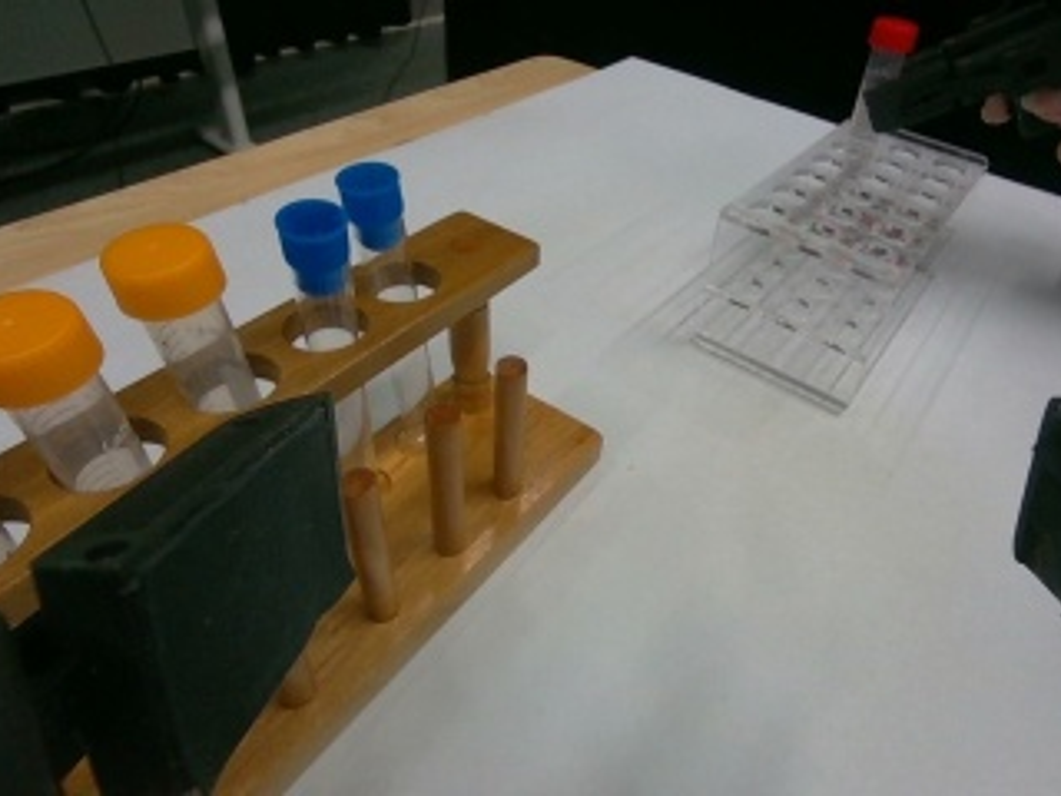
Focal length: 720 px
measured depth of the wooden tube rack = 0.231 m
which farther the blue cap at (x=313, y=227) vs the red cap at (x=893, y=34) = the red cap
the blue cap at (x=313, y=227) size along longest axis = 0.022 m
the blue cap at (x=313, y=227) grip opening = 0.014 m
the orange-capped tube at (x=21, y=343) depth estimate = 0.124 m
